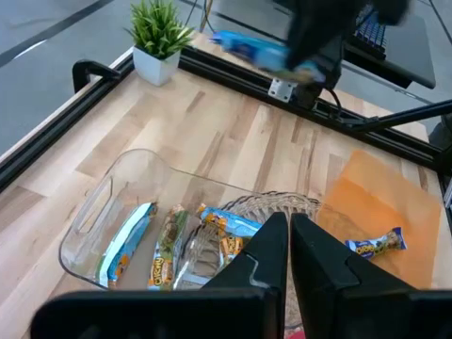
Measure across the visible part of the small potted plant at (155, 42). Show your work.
True span ≈ 9.5 cm
Edge pixels: (135, 42), (187, 42)
Span in the image = 187 − 135 = 52 px
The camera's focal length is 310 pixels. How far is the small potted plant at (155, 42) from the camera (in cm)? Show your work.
Distance = focal length × true span / span in the image = 310 × 9.5 / 52 = 56.6 cm
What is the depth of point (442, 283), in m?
0.52
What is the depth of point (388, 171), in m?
0.58
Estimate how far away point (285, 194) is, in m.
0.54
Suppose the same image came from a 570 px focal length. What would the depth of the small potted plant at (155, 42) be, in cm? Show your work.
Distance = focal length × true span / span in the image = 570 × 9.5 / 52 = 104.1 cm
